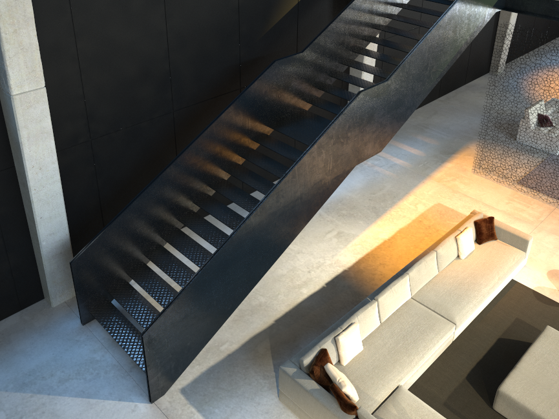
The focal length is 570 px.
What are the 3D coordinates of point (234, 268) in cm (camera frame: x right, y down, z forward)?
(-56, 73, 741)

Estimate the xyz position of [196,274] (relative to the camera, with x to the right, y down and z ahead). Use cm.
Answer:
(-98, 75, 698)

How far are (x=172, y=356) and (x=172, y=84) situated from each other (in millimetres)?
3958

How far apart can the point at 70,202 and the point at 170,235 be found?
59.3 inches

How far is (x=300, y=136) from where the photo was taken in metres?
9.01

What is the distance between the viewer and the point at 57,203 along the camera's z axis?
7.80m

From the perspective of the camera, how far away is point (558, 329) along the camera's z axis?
832 centimetres

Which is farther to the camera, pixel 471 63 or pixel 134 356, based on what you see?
pixel 471 63

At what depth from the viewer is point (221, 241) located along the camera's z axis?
8.38 m

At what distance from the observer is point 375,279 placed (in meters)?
9.16

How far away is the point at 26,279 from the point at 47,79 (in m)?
2.96

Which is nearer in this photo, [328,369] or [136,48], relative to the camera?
[328,369]

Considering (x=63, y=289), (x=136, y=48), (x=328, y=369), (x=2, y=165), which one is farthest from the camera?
(x=63, y=289)

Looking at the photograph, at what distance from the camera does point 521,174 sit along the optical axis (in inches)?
465

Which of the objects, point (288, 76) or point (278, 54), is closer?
point (288, 76)

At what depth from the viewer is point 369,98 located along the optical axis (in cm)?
798

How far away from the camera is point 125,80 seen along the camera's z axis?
8.05 metres

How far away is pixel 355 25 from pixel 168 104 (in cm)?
368

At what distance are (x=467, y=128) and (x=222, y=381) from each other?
8.96 m

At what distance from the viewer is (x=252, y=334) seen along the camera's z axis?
27.1 ft

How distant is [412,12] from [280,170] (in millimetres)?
6184

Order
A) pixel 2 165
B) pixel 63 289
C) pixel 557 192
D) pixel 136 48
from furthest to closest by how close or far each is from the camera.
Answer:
1. pixel 557 192
2. pixel 63 289
3. pixel 136 48
4. pixel 2 165

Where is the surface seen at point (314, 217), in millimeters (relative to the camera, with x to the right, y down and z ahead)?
(640, 131, 10519)
